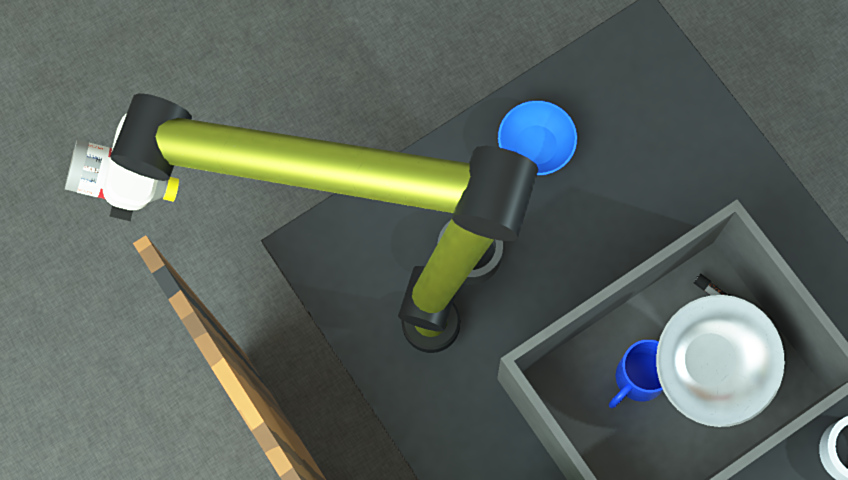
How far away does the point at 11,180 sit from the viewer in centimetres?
274.7

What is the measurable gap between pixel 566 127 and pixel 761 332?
1.423 feet

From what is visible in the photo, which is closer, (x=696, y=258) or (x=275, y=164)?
(x=275, y=164)

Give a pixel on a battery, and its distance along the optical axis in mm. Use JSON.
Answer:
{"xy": [709, 286], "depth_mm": 2001}

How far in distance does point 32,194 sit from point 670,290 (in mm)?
1377

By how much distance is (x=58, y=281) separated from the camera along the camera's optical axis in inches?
105.87

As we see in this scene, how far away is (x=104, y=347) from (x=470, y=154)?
962 mm

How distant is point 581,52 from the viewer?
2127 mm

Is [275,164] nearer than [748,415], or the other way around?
[275,164]

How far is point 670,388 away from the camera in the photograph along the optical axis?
1876 millimetres

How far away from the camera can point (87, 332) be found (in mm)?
2660

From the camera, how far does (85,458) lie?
2.595 m

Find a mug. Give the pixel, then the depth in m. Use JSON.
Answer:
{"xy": [638, 373], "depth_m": 1.984}

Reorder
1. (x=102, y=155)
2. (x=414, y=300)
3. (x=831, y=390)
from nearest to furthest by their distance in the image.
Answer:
1. (x=102, y=155)
2. (x=414, y=300)
3. (x=831, y=390)

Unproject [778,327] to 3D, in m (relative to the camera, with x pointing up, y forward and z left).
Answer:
(-0.129, 1.999, -0.525)

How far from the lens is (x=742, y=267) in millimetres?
1986

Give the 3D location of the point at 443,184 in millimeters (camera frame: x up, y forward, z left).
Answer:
(53, 1290, -19)

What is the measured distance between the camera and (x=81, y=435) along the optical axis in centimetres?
260.7

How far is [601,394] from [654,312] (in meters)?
0.148
